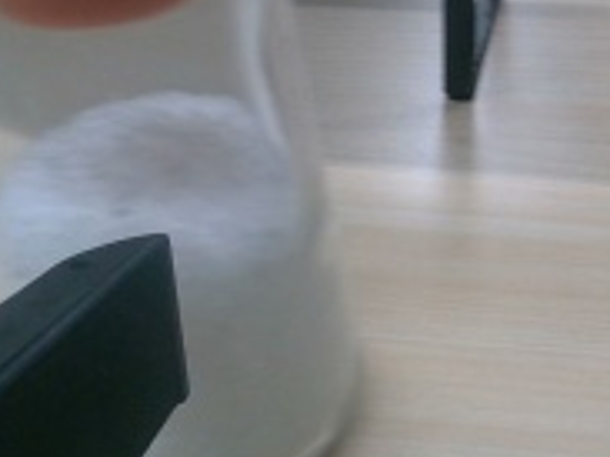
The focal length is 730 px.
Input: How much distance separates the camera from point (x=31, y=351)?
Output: roughly 7.0 cm
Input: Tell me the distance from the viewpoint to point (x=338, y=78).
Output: roughly 33.6 cm
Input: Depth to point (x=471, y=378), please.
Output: roughly 16.0 cm
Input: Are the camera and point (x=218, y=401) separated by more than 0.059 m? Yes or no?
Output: yes
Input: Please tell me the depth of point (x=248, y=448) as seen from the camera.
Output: roughly 14.1 cm
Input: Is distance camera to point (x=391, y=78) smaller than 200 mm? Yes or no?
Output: no
